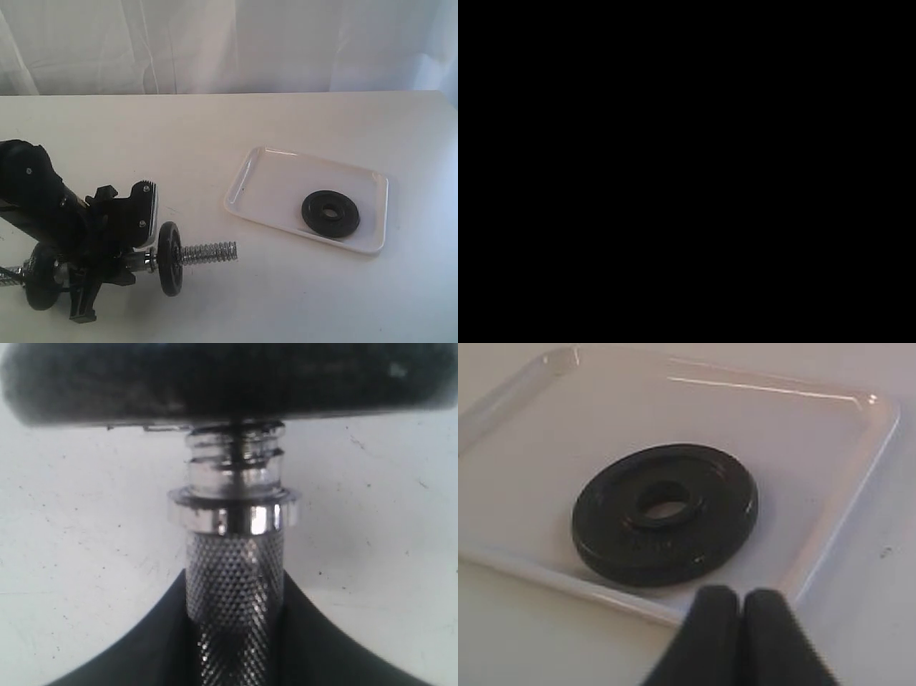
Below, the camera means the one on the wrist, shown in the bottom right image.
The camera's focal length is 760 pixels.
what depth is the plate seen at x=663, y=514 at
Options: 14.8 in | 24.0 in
14.8 in
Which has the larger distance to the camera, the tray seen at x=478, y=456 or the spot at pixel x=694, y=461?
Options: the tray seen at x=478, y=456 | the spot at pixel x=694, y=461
the tray seen at x=478, y=456
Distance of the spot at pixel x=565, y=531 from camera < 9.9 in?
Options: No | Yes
No
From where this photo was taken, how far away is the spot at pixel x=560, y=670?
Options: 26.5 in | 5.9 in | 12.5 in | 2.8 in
12.5 in
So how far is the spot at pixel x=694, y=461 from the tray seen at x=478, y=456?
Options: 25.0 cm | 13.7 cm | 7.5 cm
13.7 cm
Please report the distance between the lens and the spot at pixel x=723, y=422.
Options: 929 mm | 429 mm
429 mm
